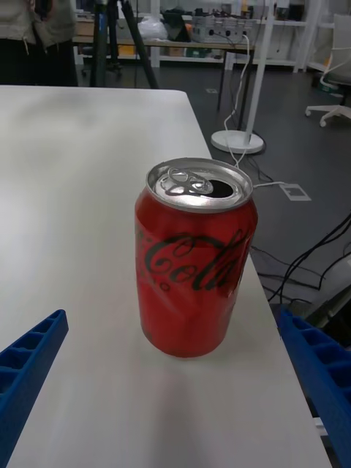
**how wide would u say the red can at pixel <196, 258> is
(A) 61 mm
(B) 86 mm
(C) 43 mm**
A

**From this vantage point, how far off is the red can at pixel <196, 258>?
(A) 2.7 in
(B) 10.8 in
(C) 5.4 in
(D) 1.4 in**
C

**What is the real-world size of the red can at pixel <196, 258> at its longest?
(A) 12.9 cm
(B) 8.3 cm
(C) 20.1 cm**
A

